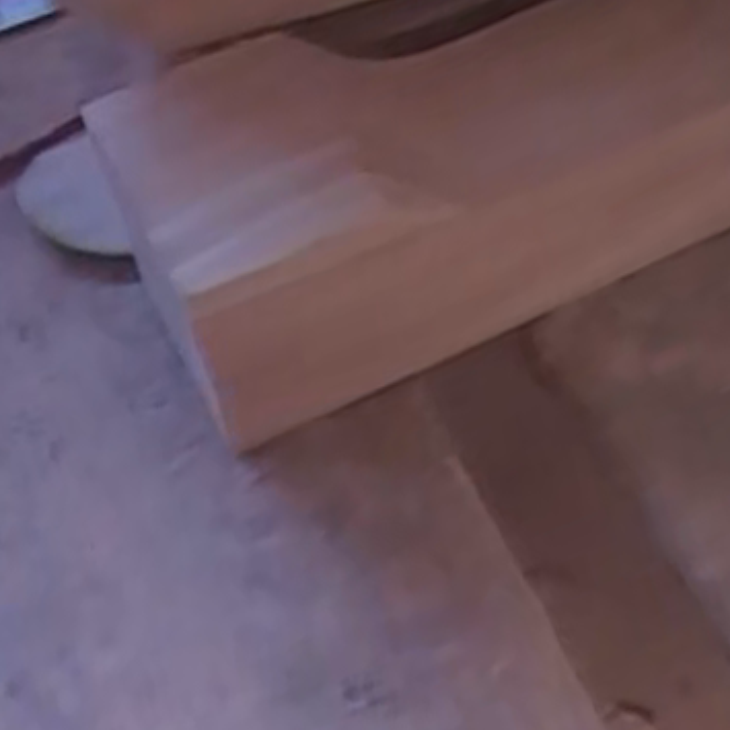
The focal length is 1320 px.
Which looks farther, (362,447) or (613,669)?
(613,669)

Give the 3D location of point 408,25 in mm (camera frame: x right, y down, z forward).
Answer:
(19, -145, 562)

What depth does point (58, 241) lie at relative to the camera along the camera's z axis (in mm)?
643

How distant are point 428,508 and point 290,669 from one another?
8.4cm

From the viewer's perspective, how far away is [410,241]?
0.499 metres

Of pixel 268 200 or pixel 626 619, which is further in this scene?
pixel 626 619

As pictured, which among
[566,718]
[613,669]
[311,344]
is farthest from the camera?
[613,669]

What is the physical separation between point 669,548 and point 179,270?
0.737ft

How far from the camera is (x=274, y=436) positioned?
57.5 cm

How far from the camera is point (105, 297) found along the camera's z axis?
623mm

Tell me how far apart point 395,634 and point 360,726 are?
0.121ft

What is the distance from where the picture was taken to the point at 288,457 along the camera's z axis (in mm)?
561

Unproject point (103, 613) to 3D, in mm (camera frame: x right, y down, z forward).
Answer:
(-104, 99, 529)

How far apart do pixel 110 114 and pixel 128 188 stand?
0.033m

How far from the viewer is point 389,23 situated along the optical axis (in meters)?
0.559

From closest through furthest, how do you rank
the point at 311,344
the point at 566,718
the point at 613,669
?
the point at 566,718 → the point at 311,344 → the point at 613,669

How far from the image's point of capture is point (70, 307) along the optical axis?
62.3cm

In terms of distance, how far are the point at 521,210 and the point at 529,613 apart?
157 millimetres

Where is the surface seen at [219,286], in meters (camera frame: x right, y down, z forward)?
(-0.053, -0.029, 0.485)

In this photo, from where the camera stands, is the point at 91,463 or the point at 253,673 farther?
the point at 91,463

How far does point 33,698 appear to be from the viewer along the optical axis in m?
0.514

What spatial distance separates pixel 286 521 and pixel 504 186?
163 millimetres

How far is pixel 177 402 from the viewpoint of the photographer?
580 mm
